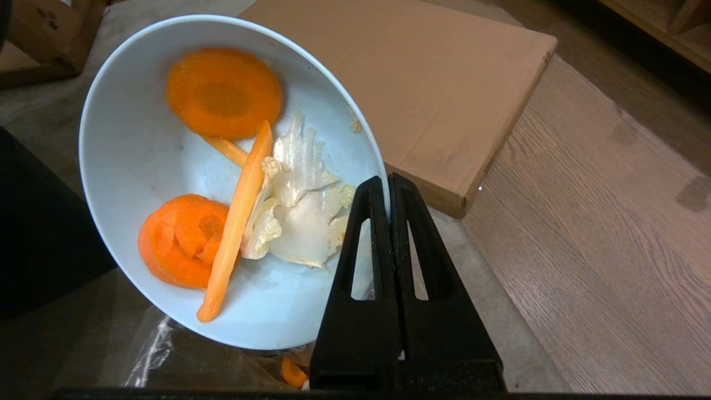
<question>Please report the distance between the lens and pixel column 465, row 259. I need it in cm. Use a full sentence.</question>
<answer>From the lens, pixel column 465, row 259 is about 59.7cm away.</answer>
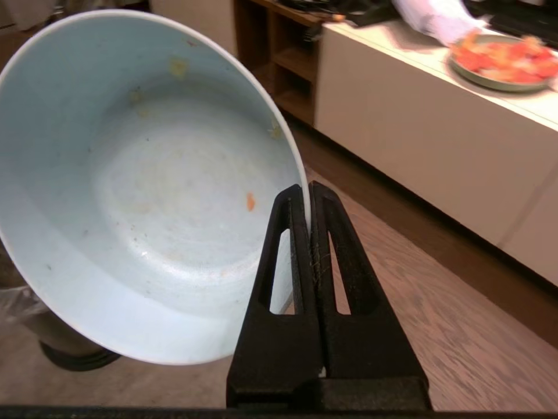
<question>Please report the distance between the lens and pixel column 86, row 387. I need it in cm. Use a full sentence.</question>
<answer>From the lens, pixel column 86, row 387 is about 73.6cm away.</answer>
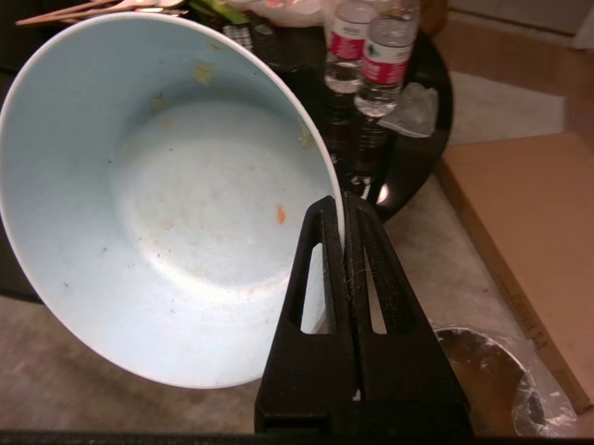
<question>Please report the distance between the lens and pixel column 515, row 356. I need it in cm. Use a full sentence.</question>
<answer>From the lens, pixel column 515, row 356 is about 54.1cm away.</answer>
